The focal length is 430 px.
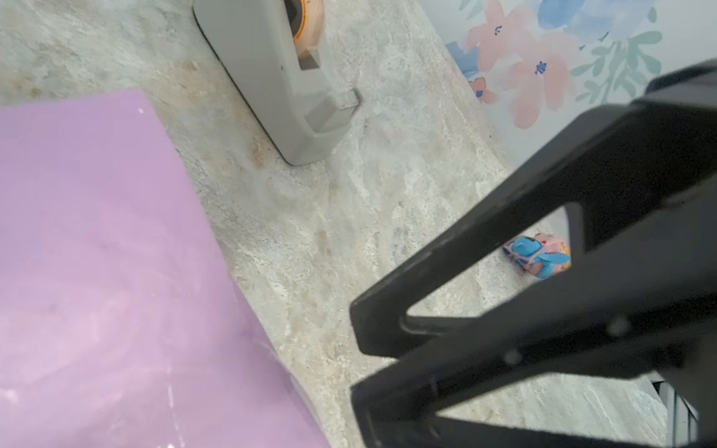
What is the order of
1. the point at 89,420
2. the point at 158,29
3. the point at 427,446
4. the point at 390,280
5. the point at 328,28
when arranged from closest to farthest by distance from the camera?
the point at 89,420 → the point at 427,446 → the point at 390,280 → the point at 158,29 → the point at 328,28

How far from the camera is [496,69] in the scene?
0.616 metres

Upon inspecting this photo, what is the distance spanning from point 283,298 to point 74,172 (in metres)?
0.153

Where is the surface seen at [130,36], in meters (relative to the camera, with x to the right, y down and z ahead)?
(-0.128, -0.097, 0.232)

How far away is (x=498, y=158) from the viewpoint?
1.759 feet

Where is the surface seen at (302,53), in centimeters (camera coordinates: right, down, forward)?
(-3.7, -9.4, 27.2)

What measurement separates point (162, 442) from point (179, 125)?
186 mm

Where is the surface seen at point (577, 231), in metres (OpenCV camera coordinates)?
(0.053, 0.003, 0.122)

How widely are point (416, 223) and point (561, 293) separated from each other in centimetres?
27.8

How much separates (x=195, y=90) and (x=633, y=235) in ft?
0.763

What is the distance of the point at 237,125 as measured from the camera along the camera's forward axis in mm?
261

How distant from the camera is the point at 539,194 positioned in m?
0.116

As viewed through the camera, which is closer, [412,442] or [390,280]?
[412,442]

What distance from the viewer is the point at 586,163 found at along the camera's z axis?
0.115 metres

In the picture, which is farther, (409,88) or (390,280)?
(409,88)

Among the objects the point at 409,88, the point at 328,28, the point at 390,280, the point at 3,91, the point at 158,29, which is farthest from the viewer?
the point at 409,88

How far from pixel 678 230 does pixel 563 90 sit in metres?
0.565

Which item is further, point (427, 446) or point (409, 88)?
point (409, 88)

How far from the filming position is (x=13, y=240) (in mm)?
66

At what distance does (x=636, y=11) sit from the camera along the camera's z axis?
0.544 meters

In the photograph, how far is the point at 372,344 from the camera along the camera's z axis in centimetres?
12.4

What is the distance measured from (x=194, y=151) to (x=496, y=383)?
0.197 meters

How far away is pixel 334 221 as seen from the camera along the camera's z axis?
285mm
